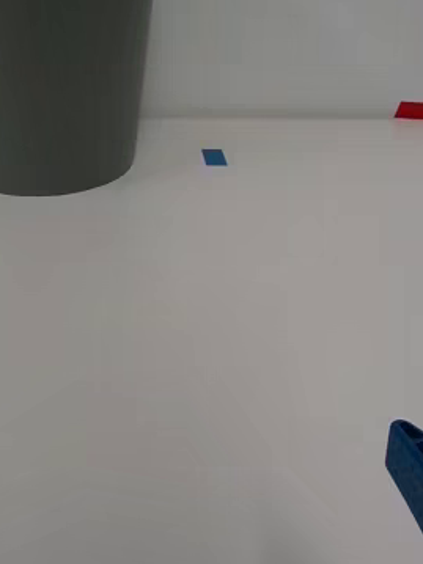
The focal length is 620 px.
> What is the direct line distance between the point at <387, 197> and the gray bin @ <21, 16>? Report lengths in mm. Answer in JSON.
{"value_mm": 308}
